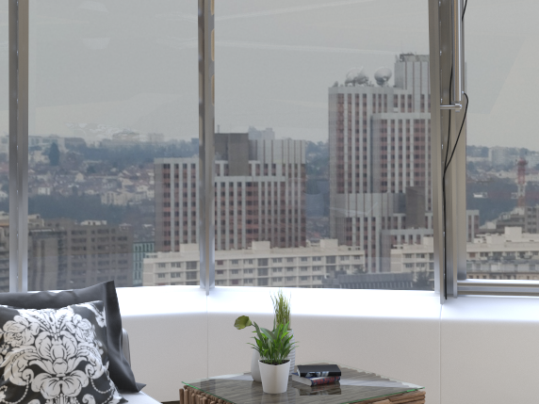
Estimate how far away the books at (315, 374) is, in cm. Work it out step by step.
Opposite edges: (295, 374), (341, 372)
Actual span ≈ 24.6 cm
Span in the image = √((341 - 295)² + (374 - 372)²) = 46 px
Focal length ≈ 840 px
Depth = focal length · actual span / span in the image = 840 · 24.6 / 46 = 449.2 cm
